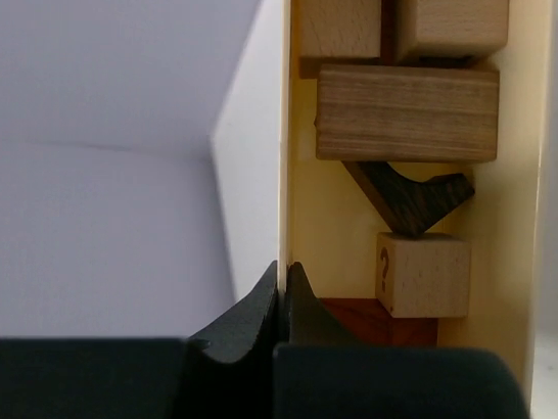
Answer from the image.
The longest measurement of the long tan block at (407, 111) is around 64 millimetres.
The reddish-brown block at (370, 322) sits 167 millimetres from the camera.
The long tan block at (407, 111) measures 32 millimetres across.
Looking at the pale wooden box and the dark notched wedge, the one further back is the dark notched wedge.
